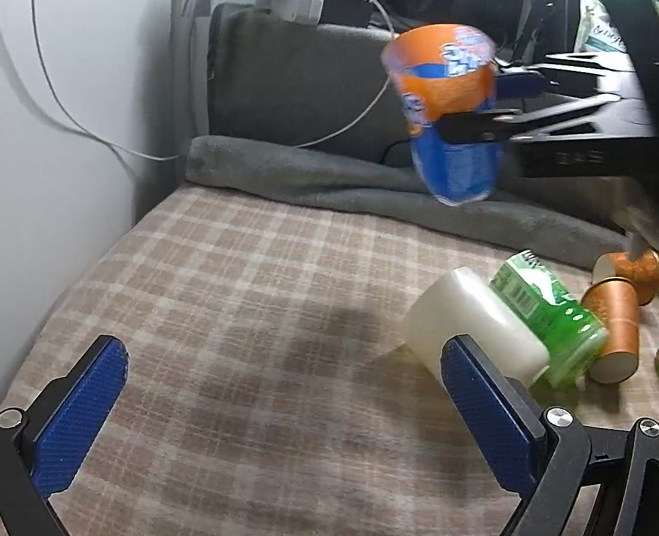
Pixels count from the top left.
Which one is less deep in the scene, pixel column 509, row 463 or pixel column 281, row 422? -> pixel column 509, row 463
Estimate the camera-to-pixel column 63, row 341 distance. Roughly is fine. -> 22 centimetres
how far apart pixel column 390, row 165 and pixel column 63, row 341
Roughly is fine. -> 38 centimetres
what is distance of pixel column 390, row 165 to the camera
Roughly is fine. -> 43 centimetres
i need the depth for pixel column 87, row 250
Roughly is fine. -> 32 centimetres
